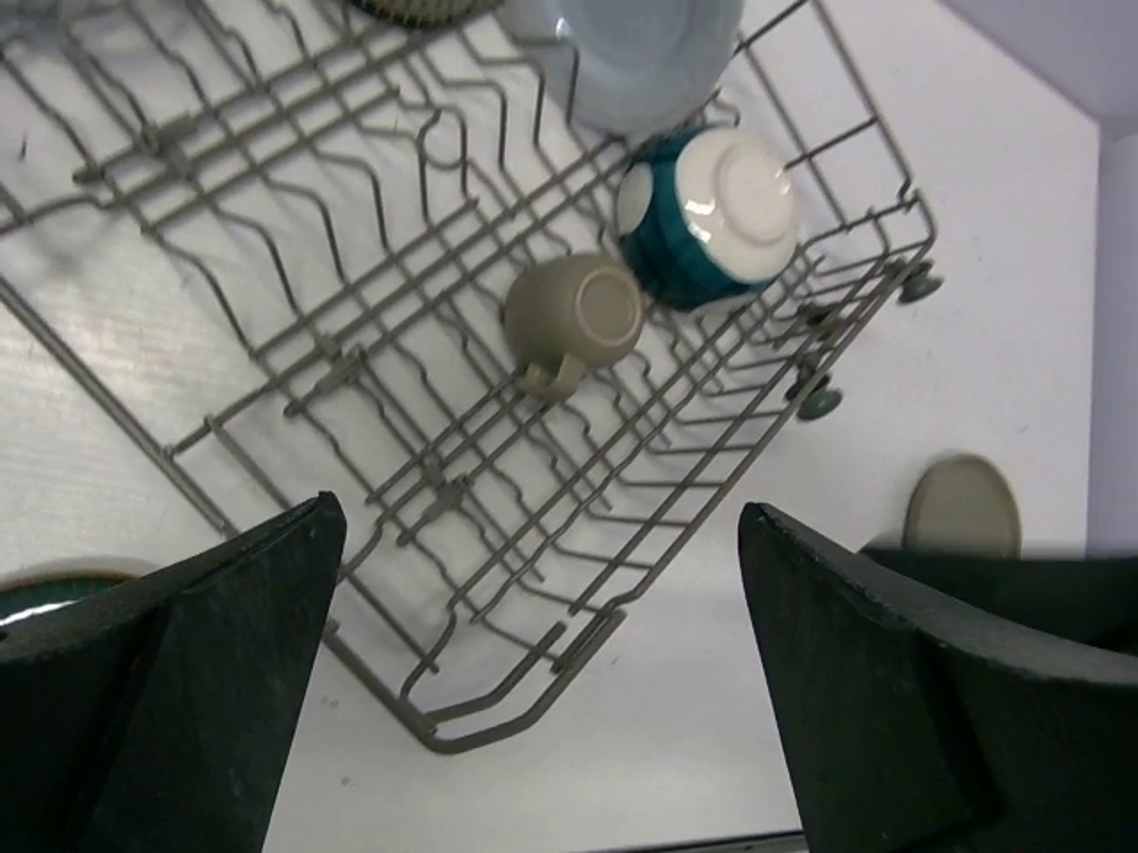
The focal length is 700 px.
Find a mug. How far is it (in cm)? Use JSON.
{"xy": [575, 306], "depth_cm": 34.4}
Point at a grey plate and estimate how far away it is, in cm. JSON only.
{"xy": [653, 61], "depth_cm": 37.1}
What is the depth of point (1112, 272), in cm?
73.8
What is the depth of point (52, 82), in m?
0.297
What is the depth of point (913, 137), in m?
0.587
